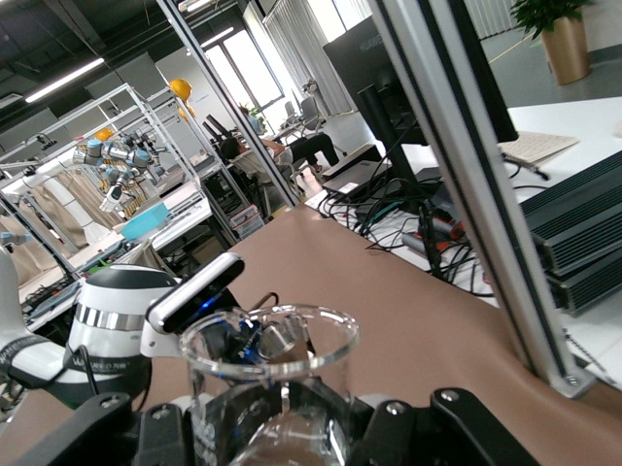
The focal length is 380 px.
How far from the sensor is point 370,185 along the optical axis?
115.1 centimetres

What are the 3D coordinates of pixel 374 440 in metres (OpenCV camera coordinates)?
(0.016, 0.053, 0.097)

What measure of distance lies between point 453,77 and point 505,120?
46.0cm

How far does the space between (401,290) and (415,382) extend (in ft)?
0.697

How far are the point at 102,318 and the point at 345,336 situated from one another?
329 millimetres

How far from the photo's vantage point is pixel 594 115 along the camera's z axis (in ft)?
2.934

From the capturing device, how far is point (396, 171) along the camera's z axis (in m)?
0.910

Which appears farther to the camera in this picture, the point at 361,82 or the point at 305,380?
the point at 361,82

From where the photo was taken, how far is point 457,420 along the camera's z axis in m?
0.092

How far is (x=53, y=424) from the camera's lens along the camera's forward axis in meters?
0.974

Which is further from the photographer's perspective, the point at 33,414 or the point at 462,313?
the point at 33,414

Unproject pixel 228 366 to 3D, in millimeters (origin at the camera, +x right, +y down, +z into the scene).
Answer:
(-22, 35, 99)

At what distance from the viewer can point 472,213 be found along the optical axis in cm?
34.0

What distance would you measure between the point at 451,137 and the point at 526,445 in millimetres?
327

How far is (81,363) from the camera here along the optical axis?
0.366 meters

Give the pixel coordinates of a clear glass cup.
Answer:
(267,374)

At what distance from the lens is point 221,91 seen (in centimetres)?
130.9

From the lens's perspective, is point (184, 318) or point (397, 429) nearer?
point (397, 429)
